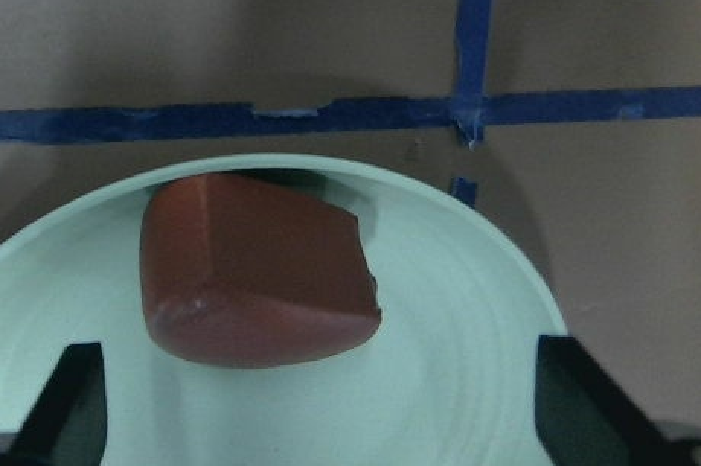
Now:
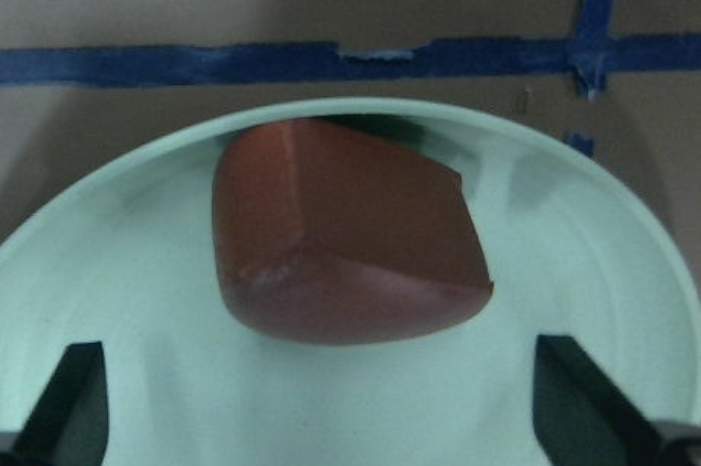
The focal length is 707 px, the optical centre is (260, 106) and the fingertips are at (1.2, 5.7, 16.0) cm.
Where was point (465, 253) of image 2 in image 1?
[357, 286]
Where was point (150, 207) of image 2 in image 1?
[87, 250]
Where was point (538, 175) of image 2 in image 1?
[426, 216]
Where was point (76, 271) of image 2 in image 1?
[22, 308]
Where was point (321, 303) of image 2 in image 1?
[230, 331]
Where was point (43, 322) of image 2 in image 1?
out of view
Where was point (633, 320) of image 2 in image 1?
[514, 341]
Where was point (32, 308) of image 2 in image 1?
out of view
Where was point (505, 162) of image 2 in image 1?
[397, 204]
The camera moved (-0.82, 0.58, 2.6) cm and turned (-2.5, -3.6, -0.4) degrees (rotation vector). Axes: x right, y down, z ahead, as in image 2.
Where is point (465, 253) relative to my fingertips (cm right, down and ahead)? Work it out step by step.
Same point in image 1: (357, 286)
Lens distortion: small
Without the rotation = (357, 286) rotated by (2.5, 3.6, 0.4) degrees = (400, 256)
Shift in x = 400 − 465 = -65 px
Pixels from centre = 400 − 260 = 140 px
Depth = (focal length × move right − pixels from centre × move ahead) / shift = (707 × (-0.82) − 140 × 2.6) / (-65) = (-579.74 − 364) / (-65) = -943.74 / (-65) = 14.5 cm
Right of the camera = (x − centre x) × depth / focal length = (465 − 260) × 14.5 / 707 = 4.2 cm
Down from the camera = (y − centre y) × depth / focal length = (253 − 106) × 14.5 / 707 = 3.0 cm
From the fingertips = (right, down, depth) − fingertips = (4.2, 3.0, 14.5) − (1.2, 5.7, 16.0) = (3.0, -2.7, -1.5) cm
Would closing now pinch that exact spot? no
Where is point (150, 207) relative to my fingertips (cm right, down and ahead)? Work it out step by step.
Same point in image 1: (87, 250)
Lens distortion: small
Without the rotation = (87, 250) rotated by (2.5, 3.6, 0.4) degrees = (134, 215)
Shift in x = 134 − 150 = -16 px
Pixels from centre = 134 − 260 = -126 px
Depth = (focal length × move right − pixels from centre × move ahead) / shift = (707 × (-0.82) − (-126) × 2.6) / (-16) = (-579.74 − (-327.6)) / (-16) = -252.14 / (-16) = 15.8 cm
Right of the camera = (x − centre x) × depth / focal length = (150 − 260) × 15.8 / 707 = -2.5 cm
Down from the camera = (y − centre y) × depth / focal length = (207 − 106) × 15.8 / 707 = 2.3 cm
From the fingertips = (right, down, depth) − fingertips = (-2.5, 2.3, 15.8) − (1.2, 5.7, 16.0) = (-3.7, -3.4, -0.2) cm
Would closing now pinch that exact spot? no
